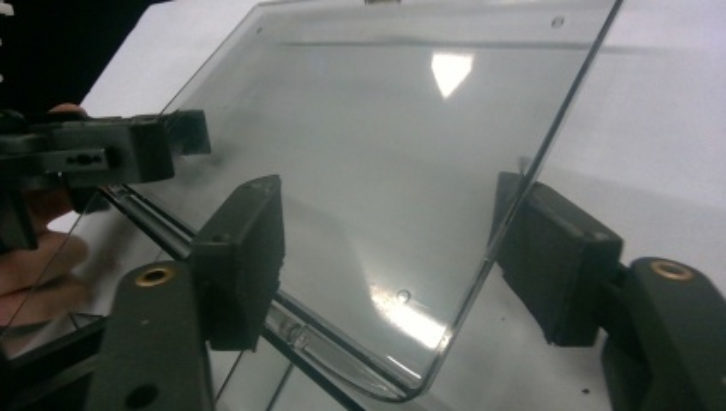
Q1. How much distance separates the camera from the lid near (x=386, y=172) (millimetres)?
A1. 149 millimetres

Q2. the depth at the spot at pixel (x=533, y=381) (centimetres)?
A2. 9.6 centimetres

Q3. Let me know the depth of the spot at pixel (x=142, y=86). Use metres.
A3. 0.333 metres

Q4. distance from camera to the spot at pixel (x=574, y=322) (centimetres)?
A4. 7.0 centimetres

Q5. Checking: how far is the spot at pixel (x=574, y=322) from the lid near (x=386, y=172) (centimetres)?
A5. 9.1 centimetres

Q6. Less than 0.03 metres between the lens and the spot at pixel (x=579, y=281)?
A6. no

